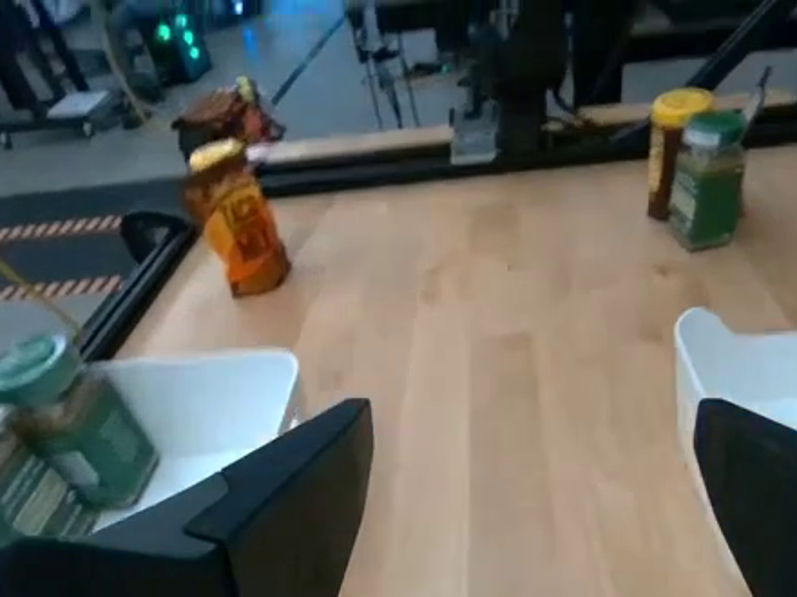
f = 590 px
The distance separating the green-lidded jar at pixel (x=66, y=413) from the fingertips is 12.1in.
The TCP must translate sideways to align with the green lid at pixel (x=26, y=377), by 9.5in left.
From where the picture was taken, the green lid at pixel (x=26, y=377) is about 11.7in away.
